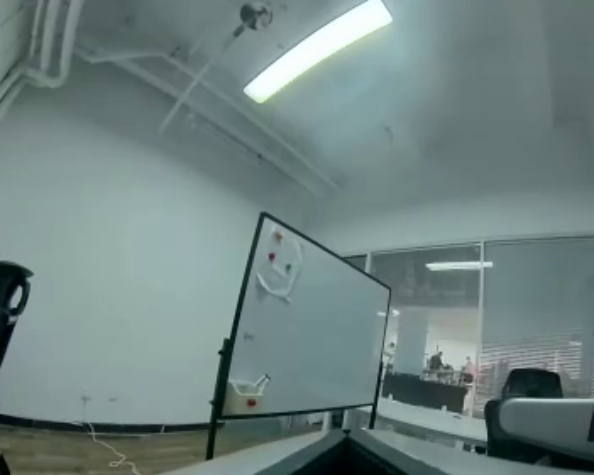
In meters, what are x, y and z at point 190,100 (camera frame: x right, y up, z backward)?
(-1.160, 1.501, -2.726)

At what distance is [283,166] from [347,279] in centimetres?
237.3

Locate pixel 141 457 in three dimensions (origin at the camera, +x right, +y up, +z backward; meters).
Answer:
(-1.385, -1.651, -1.480)

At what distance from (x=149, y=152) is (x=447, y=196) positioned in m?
3.180

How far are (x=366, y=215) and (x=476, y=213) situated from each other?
137.8cm

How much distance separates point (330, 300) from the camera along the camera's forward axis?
1.362 meters

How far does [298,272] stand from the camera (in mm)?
1241

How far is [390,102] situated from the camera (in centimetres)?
255.1

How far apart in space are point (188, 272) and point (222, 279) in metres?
0.384

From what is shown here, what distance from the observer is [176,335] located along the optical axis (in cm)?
242.0

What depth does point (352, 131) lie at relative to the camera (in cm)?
303.0

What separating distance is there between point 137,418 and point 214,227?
7.008 ft

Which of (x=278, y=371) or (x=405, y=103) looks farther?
(x=405, y=103)

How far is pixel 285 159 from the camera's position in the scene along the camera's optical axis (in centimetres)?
353.7

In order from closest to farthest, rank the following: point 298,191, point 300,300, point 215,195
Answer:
1. point 300,300
2. point 215,195
3. point 298,191

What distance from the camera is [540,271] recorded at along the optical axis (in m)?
1.579

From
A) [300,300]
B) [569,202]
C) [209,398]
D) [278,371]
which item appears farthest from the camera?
[209,398]

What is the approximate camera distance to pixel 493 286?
1.815 metres

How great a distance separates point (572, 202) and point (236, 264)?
3.585 meters

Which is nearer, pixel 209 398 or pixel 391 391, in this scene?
pixel 391 391

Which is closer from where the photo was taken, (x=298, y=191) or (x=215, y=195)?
(x=215, y=195)

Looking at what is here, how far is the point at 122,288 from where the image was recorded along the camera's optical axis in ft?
7.265

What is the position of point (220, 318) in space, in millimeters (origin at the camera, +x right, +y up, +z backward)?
(-871, -870, -2751)
